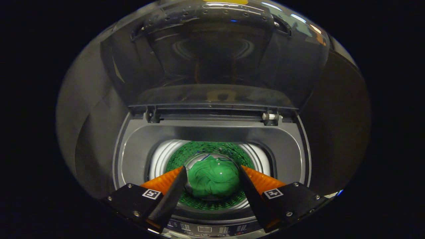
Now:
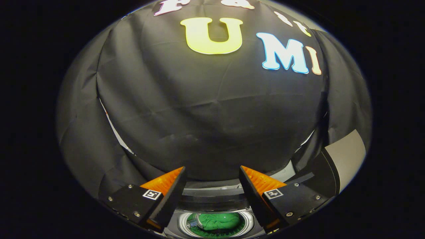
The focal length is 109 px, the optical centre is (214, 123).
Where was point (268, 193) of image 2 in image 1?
on the gripper
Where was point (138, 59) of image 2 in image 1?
out of view
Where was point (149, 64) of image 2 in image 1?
out of view
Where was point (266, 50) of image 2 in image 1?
out of view
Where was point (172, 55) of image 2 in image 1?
out of view
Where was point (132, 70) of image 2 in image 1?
out of view
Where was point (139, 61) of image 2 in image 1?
out of view
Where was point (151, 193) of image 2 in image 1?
on the gripper
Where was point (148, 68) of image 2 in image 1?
out of view
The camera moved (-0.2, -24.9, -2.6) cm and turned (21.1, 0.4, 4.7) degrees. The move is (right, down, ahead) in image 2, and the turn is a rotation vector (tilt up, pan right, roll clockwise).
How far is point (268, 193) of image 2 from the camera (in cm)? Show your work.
In image 1: it moves with the camera, so can't triangulate
Estimated depth ≈ 6.6 cm
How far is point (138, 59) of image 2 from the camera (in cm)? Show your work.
In image 1: out of view, so can't triangulate
Estimated depth ≈ 30.5 cm
